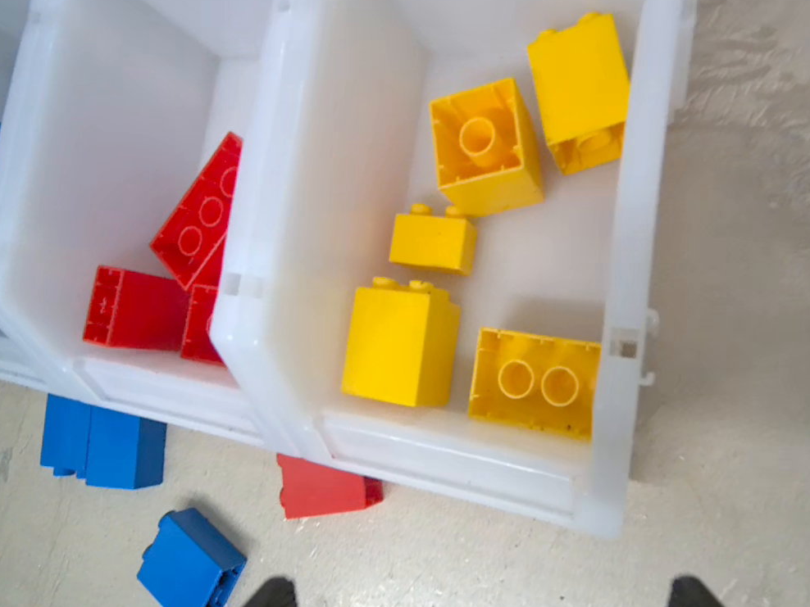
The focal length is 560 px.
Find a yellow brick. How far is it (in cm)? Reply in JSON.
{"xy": [405, 320], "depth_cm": 20.3}
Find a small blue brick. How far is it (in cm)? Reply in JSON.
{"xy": [192, 566], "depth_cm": 24.6}
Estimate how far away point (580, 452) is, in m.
0.179
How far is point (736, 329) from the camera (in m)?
0.201
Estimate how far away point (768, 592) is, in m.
0.189
